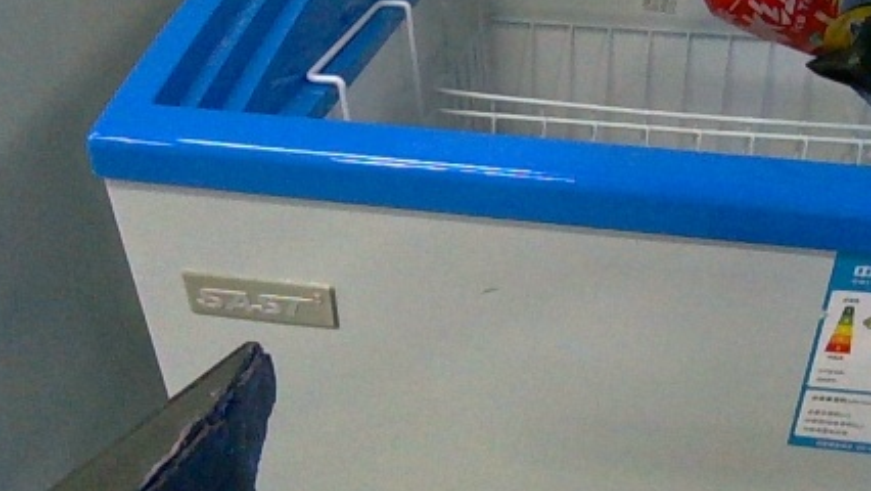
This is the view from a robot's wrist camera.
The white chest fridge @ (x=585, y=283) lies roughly 23.4 cm from the fingertips.
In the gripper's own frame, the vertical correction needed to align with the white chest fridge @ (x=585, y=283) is 12.5 cm down.
